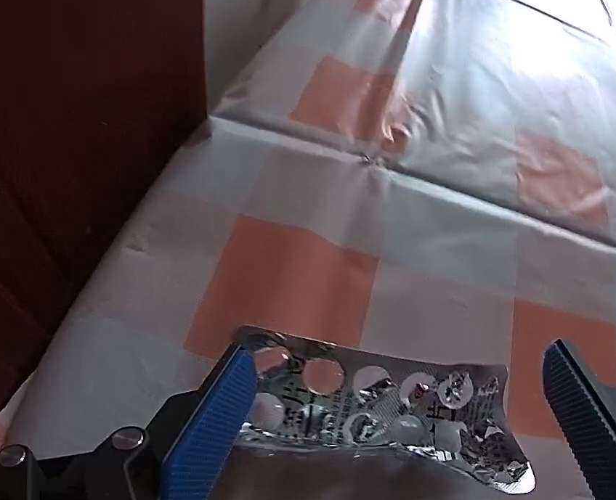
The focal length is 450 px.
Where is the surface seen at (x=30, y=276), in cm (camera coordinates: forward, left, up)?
(15.8, 11.6, -1.2)

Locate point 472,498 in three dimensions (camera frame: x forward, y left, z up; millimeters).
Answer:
(123, -50, -83)

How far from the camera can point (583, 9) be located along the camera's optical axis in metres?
0.342

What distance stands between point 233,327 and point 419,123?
0.133 meters

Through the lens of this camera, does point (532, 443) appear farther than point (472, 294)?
No

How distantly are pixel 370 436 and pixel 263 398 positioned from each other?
0.034 meters

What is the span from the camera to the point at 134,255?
157 millimetres

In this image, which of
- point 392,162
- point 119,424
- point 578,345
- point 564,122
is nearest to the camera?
point 119,424

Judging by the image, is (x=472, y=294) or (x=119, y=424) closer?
(x=119, y=424)

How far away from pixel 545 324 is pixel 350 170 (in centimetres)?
10.4

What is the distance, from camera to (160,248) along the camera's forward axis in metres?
0.159

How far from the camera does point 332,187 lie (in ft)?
0.594

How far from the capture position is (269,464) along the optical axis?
12.6cm

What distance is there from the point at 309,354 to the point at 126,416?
0.064m

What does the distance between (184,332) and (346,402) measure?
58 millimetres

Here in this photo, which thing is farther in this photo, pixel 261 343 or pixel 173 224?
pixel 173 224

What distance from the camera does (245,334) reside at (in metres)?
0.144

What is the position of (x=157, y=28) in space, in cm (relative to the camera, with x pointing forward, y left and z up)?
(16.8, 6.9, 9.2)

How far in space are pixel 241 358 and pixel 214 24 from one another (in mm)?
550

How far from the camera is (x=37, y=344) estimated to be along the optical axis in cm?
16.8

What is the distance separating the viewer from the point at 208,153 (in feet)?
0.599

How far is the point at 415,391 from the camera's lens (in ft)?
0.440

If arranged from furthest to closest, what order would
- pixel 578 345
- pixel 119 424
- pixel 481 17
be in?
1. pixel 481 17
2. pixel 578 345
3. pixel 119 424
